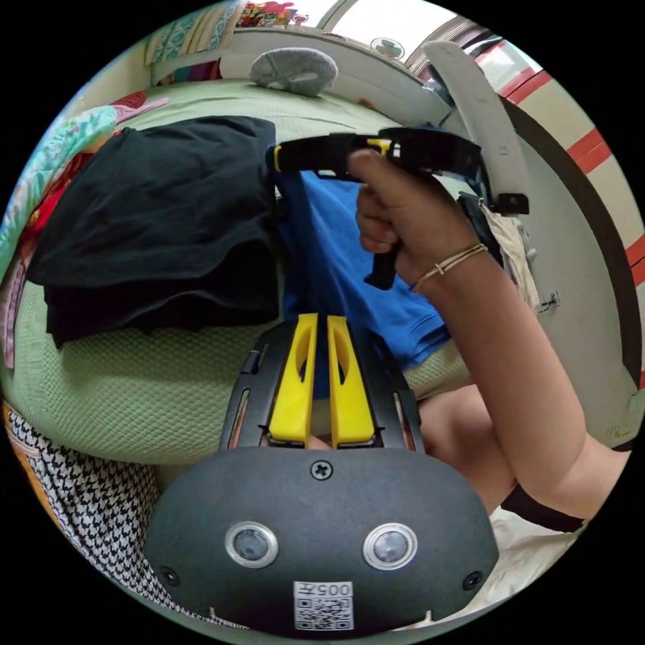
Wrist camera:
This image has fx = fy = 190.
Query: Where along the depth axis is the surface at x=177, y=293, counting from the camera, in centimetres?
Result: 14.6 centimetres
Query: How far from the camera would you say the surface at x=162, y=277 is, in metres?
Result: 0.134 metres
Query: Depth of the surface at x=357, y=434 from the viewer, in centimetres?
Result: 6.5 centimetres
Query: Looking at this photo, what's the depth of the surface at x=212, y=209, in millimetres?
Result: 164 millimetres
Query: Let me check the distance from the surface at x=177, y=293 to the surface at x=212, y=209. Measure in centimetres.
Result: 10.3 centimetres
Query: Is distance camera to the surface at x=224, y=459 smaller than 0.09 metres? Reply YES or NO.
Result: YES
